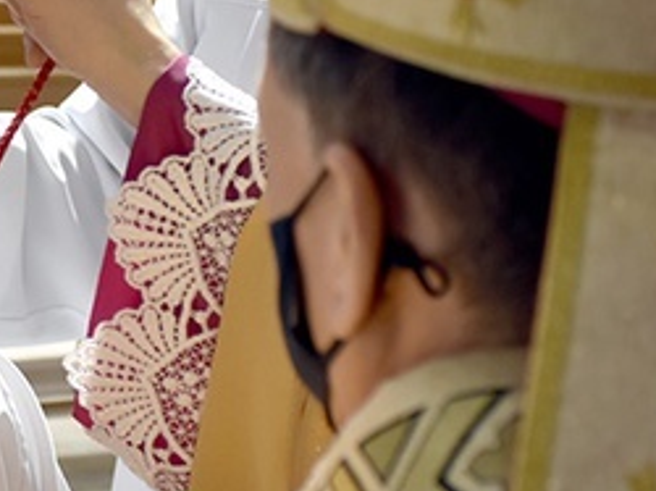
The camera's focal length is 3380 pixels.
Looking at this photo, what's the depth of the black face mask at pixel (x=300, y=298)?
1.48 m
